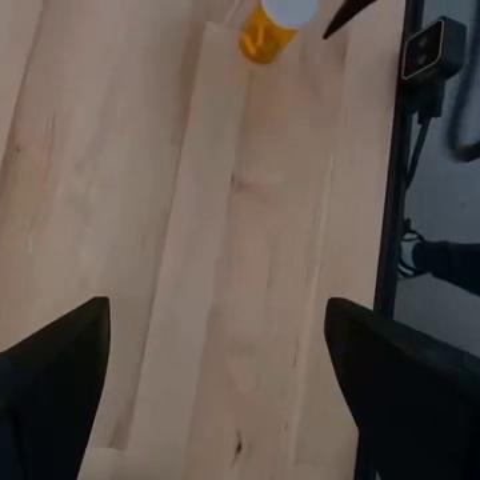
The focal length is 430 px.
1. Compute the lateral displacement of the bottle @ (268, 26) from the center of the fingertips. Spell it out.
right by six centimetres
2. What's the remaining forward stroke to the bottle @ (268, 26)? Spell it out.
twenty-eight centimetres
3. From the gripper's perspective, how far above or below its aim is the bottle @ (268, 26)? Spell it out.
up by ten centimetres
